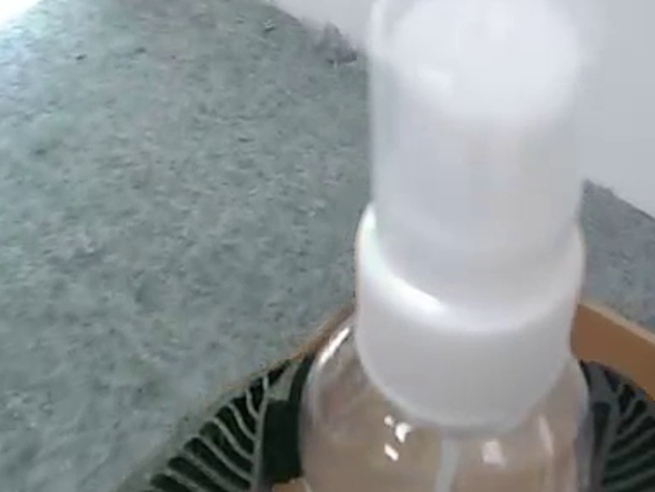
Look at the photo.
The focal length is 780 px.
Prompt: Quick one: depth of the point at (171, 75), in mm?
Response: 493 mm or so.

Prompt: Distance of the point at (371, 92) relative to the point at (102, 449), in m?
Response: Approximately 0.286 m.

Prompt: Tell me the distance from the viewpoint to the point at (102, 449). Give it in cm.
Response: 30.2 cm or so.

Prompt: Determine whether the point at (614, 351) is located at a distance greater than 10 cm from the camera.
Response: Yes.

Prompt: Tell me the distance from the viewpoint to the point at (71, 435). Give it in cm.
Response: It's 30.6 cm away.

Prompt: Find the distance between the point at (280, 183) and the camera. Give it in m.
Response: It's about 0.424 m away.

